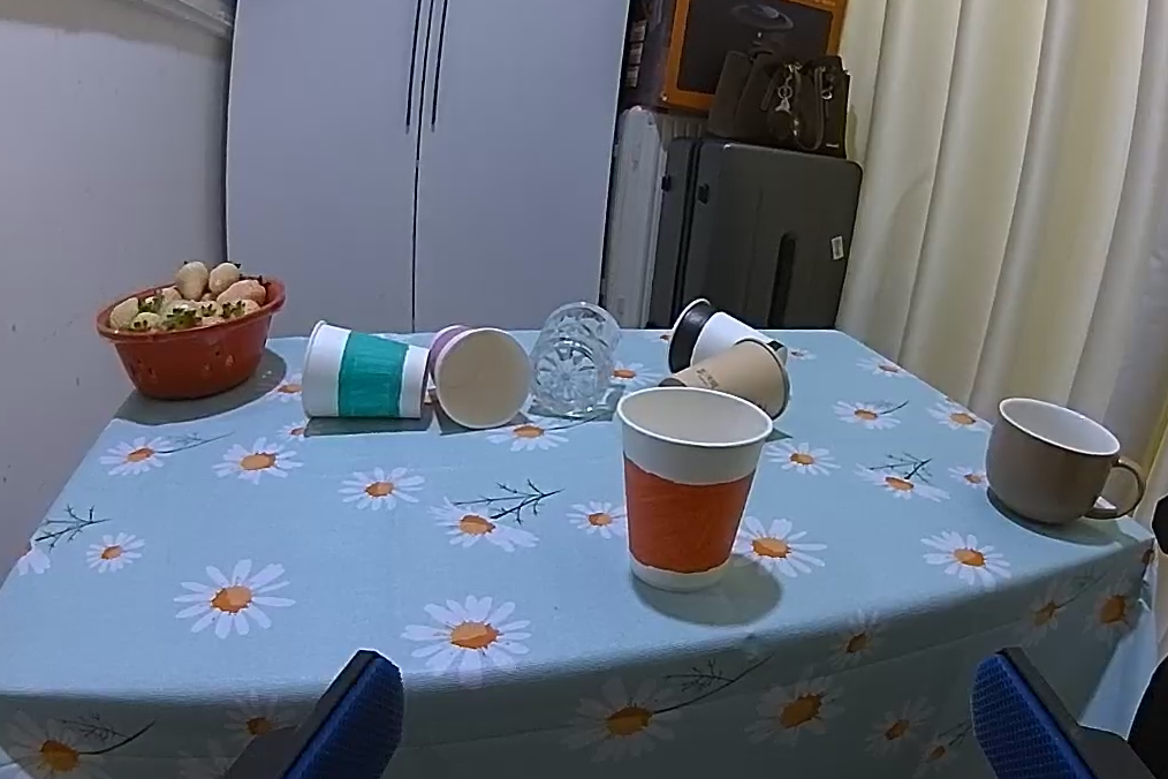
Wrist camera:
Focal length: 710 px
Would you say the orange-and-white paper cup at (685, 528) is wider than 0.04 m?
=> yep
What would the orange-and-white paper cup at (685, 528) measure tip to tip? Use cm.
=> 11 cm
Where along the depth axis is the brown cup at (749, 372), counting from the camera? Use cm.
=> 54 cm
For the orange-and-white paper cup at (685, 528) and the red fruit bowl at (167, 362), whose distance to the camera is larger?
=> the red fruit bowl
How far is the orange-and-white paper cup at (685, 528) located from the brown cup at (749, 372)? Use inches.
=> 9 in
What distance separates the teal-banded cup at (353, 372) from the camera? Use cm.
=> 47 cm
